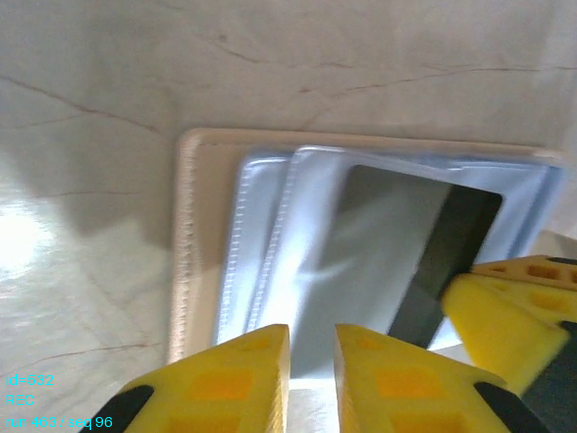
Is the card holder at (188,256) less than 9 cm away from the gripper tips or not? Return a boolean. true
